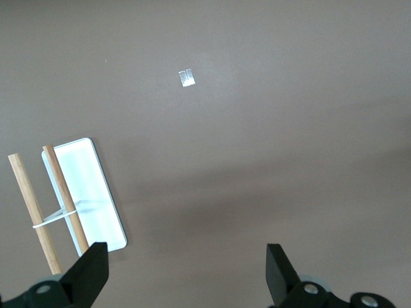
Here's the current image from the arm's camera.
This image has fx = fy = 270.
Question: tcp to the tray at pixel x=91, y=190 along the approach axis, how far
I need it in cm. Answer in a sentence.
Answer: The tray at pixel x=91, y=190 lies ahead of the gripper tips, along the gripper axis, by 36.9 centimetres.

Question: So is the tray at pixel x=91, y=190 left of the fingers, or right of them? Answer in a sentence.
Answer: From the hand's current position, the tray at pixel x=91, y=190 is to the left.

